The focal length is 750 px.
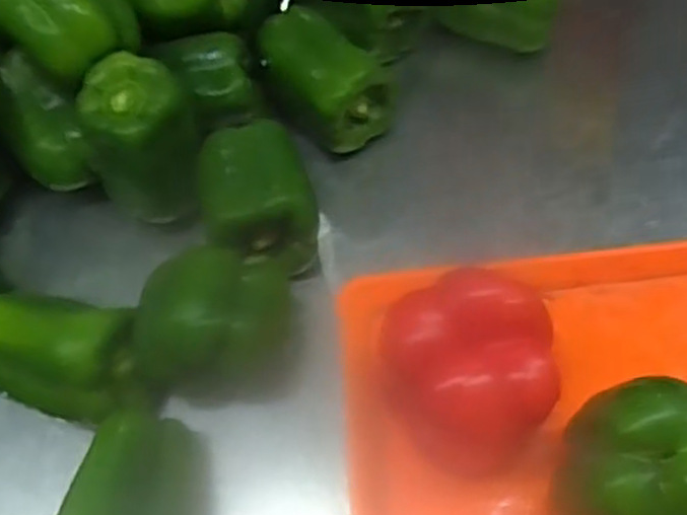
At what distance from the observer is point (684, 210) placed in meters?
0.57

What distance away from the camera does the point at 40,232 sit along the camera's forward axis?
0.61m

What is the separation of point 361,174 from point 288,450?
0.740 feet

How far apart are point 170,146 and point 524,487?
32.3cm

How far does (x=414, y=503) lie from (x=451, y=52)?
40.5 centimetres

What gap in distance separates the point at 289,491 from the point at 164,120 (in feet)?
0.89

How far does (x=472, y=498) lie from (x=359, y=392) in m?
0.07

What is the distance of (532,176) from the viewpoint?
1.939 feet

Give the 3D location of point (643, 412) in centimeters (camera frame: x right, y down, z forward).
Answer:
(11.4, 5.9, 28.2)

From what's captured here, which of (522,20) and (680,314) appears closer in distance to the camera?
(680,314)

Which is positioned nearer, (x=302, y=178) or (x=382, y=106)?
(x=302, y=178)

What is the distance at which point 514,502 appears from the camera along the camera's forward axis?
35.4 centimetres

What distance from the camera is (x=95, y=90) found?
508 mm

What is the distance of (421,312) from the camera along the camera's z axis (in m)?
0.32

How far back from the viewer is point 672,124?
609mm

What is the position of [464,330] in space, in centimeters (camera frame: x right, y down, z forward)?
(5.1, 3.1, 31.4)

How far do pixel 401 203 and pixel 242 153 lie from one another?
0.438 ft

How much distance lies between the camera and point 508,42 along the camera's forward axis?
0.61m

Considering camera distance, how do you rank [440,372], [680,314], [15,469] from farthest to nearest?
[15,469] > [680,314] > [440,372]

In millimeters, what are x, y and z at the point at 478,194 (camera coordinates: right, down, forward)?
(104, -49, 577)

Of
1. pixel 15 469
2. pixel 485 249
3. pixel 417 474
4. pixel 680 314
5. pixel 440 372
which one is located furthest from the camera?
pixel 485 249

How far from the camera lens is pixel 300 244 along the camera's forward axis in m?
0.53

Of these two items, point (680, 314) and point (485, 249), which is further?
point (485, 249)
